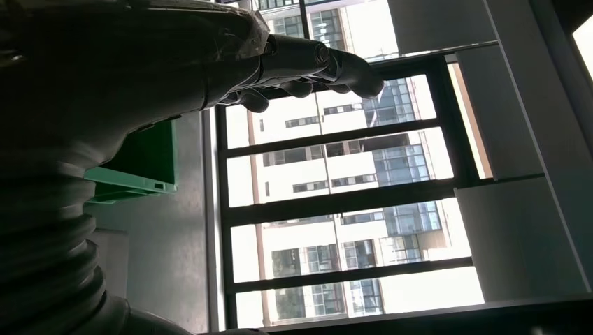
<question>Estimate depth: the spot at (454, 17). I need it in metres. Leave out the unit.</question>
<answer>2.81</answer>
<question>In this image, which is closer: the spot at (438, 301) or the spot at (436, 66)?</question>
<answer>spot at (438, 301)</answer>
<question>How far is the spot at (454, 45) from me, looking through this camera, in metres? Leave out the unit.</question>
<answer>2.76</answer>
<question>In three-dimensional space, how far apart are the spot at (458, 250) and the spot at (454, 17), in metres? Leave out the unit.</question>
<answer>2.14</answer>
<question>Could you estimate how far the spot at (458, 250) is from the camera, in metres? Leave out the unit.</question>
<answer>2.48</answer>
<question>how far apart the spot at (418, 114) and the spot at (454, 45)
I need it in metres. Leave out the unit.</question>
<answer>0.71</answer>
